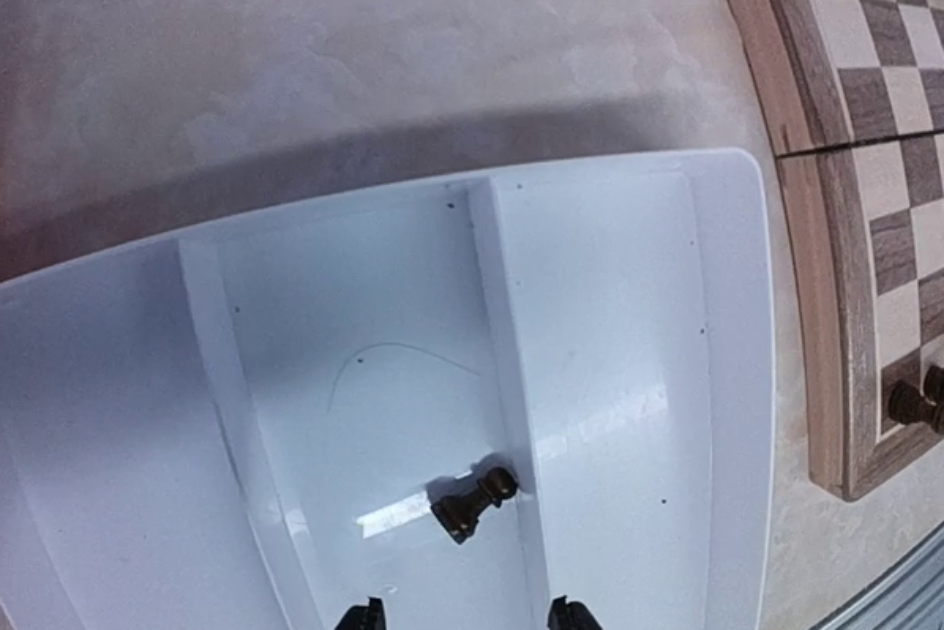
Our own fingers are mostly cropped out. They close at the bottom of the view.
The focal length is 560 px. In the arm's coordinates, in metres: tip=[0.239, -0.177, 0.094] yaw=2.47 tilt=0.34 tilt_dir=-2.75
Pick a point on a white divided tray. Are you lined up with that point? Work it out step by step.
White divided tray: at (210, 414)
Spot straight below the gripper: (418, 463)
Error right in the picture ≈ -0.067 m
Error up in the picture ≈ 0.021 m
Picture right, in the arm's axes = (cos(yaw), sin(yaw)) = (cos(2.47), sin(2.47)) = (-0.783, 0.622)
Picture up, in the arm's axes = (-sin(yaw), cos(yaw)) = (-0.622, -0.783)
Move = error right · picture right + error up · picture up = -0.067 · (-0.783, 0.622) + 0.021 · (-0.622, -0.783) = (0.039, -0.058) m
Target = tip + move = (0.239, -0.177) + (0.039, -0.058) = (0.278, -0.235) m
Length of the move = √(0.039² + (-0.058)²) = 0.070 m
Lined up (within 0.02 m)? 0.070 ≥ 0.02, so no
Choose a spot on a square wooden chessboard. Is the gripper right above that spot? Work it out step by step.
Square wooden chessboard: at (862, 93)
Spot straight below the gripper: (418, 463)
Error right in the picture ≈ 0.173 m
Error up in the picture ≈ 0.135 m
Picture right, in the arm's axes = (cos(yaw), sin(yaw)) = (cos(2.47), sin(2.47)) = (-0.783, 0.622)
Picture up, in the arm's axes = (-sin(yaw), cos(yaw)) = (-0.622, -0.783)
Move = error right · picture right + error up · picture up = 0.173 · (-0.783, 0.622) + 0.135 · (-0.622, -0.783) = (-0.219, 0.002) m
Target = tip + move = (0.239, -0.177) + (-0.219, 0.002) = (0.020, -0.175) m
Length of the move = √((-0.219)² + 0.002²) = 0.219 m
Lined up (within 0.02 m)? 0.219 ≥ 0.02, so no
